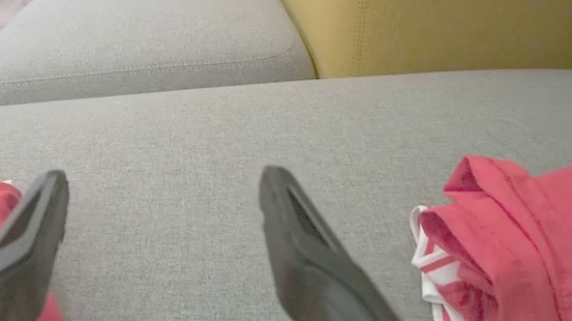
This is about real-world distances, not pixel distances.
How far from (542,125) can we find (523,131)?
0.074 ft

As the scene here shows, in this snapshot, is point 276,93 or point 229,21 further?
point 229,21

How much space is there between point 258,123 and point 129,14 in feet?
1.49

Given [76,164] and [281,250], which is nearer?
[281,250]

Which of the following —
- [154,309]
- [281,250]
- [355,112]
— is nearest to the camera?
[281,250]

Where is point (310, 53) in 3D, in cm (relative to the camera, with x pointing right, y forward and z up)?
(3.6, 78.4, 16.9)

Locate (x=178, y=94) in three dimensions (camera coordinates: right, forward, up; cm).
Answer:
(-11.2, 49.8, 7.1)

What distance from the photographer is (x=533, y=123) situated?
17.46 inches

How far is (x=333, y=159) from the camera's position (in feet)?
1.25

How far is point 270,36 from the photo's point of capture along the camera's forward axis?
733 millimetres

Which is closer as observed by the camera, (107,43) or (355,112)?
(355,112)

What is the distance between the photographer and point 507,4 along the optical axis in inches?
24.73

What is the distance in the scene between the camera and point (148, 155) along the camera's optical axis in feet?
1.23

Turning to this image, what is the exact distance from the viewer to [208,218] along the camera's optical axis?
0.32 metres

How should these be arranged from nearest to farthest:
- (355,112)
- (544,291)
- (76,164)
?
(544,291) → (76,164) → (355,112)

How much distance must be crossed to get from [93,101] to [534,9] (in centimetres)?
52.6

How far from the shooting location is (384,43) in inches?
25.21

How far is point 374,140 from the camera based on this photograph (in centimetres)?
40.7

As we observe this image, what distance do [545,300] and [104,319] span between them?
0.669 feet

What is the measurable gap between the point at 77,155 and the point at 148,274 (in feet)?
0.50

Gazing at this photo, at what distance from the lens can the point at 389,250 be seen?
0.30 metres

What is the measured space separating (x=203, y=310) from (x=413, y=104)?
11.40 inches

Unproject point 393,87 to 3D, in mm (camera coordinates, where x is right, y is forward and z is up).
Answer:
(101, 508, 72)
